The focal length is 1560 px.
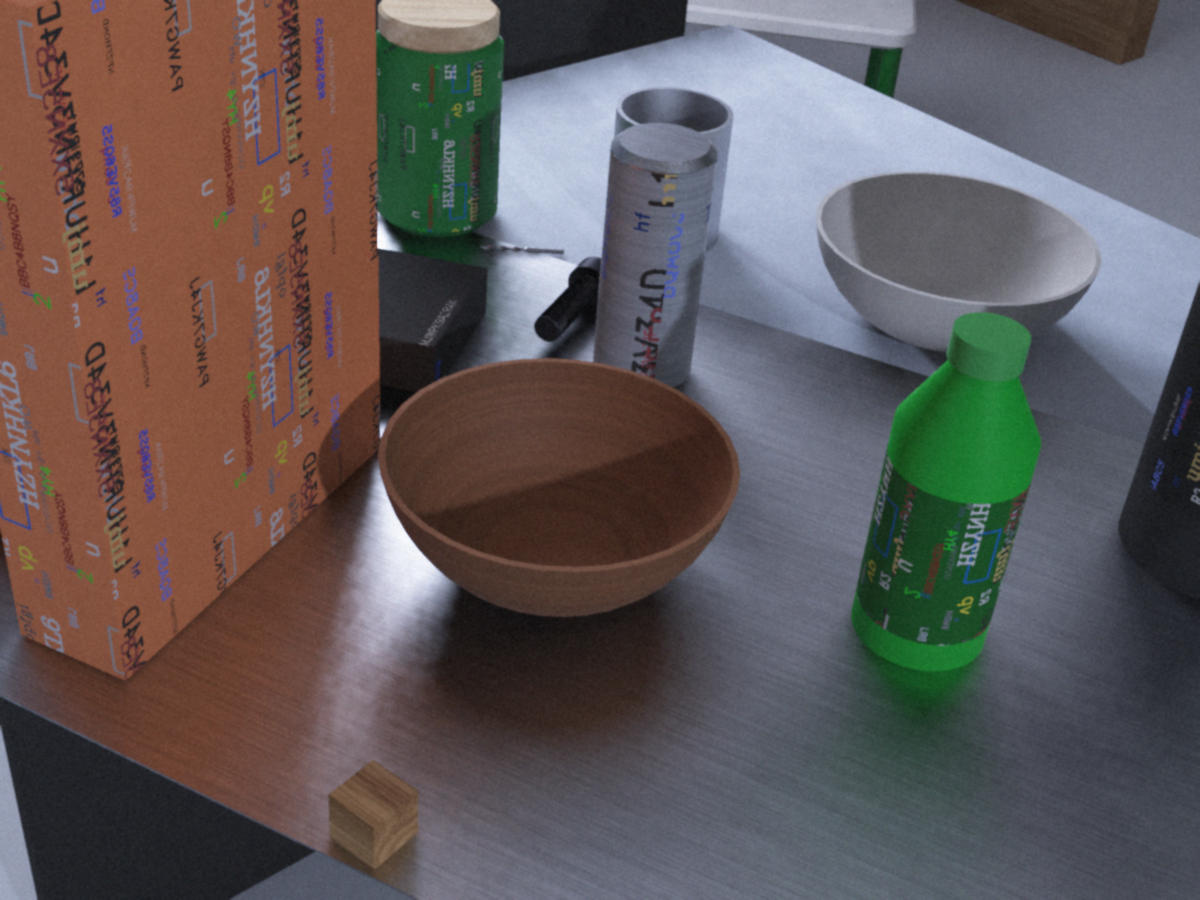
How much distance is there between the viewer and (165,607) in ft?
2.094

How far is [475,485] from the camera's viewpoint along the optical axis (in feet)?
2.395

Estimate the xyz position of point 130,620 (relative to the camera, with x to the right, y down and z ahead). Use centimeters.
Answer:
(-18.6, 6.7, 61.8)

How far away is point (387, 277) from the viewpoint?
84.9 centimetres

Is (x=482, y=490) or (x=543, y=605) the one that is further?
(x=482, y=490)

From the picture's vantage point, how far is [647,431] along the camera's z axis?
73.6 cm

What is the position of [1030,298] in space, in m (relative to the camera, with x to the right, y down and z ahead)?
(0.253, -0.089, 0.918)

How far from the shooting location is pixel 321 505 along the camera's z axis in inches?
28.78

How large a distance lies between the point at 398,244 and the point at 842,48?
2.783 metres

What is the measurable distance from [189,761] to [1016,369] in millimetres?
351

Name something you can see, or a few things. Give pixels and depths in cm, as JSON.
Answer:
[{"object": "bowl", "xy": [951, 253], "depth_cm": 95.3}, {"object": "block", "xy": [373, 814], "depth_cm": 55.3}]

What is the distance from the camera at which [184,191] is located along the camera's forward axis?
56.4cm

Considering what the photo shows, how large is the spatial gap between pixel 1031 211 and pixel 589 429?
34.9 centimetres

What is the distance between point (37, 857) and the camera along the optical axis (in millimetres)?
1324

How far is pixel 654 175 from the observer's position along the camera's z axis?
75.1cm

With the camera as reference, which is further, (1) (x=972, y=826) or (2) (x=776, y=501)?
(2) (x=776, y=501)

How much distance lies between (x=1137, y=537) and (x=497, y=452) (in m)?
0.305

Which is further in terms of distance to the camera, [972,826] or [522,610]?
[522,610]
